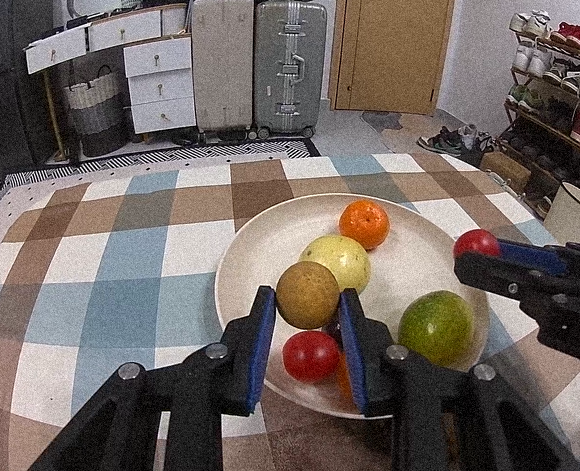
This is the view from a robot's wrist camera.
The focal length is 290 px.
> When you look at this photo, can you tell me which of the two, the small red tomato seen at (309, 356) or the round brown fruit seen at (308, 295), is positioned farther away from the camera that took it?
the small red tomato
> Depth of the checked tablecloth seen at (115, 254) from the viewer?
roughly 0.265 metres
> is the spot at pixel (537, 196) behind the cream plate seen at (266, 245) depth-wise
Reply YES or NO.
YES
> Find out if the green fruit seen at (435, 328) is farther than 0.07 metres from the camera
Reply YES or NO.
YES
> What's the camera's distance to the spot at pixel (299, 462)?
roughly 0.142 metres
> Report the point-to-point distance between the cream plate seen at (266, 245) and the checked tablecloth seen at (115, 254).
roughly 0.161 metres
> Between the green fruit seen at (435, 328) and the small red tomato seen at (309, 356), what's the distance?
roughly 0.078 metres
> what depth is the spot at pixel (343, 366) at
roughly 0.167 metres
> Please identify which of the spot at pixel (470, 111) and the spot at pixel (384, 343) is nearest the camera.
the spot at pixel (384, 343)
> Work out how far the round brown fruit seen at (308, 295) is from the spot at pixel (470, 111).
roughly 2.452 metres
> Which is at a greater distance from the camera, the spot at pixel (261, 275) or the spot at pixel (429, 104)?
the spot at pixel (429, 104)
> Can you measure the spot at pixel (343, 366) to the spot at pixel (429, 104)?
roughly 2.593 metres
